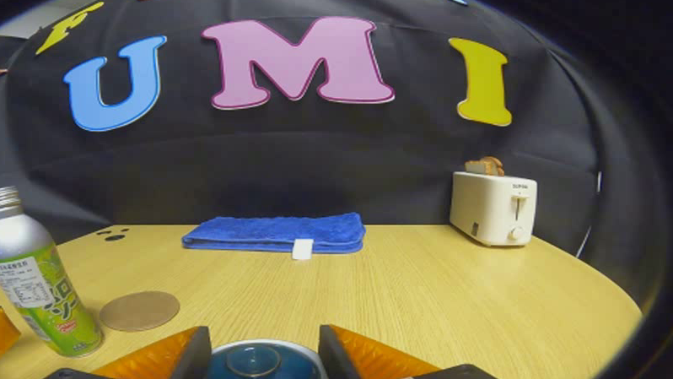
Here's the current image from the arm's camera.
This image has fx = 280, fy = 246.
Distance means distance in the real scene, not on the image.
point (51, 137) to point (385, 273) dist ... 1.029 meters
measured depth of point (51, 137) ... 0.484 meters
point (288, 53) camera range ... 0.522 meters
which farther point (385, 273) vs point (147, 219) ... Point (147, 219)
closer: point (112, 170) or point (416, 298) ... Point (416, 298)
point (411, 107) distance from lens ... 0.563 meters
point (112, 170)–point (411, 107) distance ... 0.785 meters
